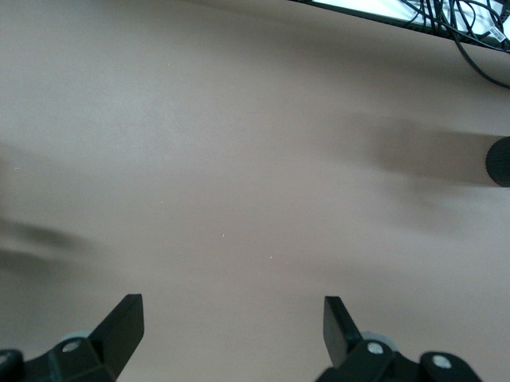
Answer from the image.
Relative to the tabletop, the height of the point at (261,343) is 0.00 m.
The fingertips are 0.41 m off the tabletop.
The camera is 0.57 m above the tabletop.
